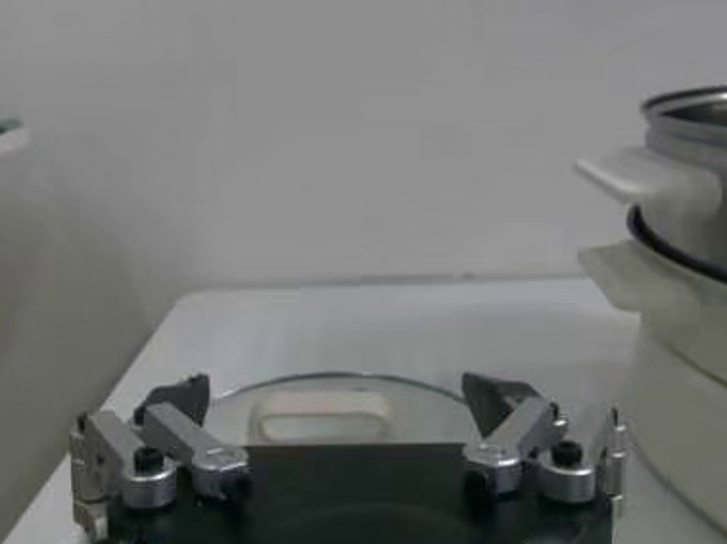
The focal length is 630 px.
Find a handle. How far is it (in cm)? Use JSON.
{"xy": [651, 181], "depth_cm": 31.6}
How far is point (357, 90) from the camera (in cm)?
66.1
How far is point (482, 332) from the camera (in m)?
0.585
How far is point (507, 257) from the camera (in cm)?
69.5
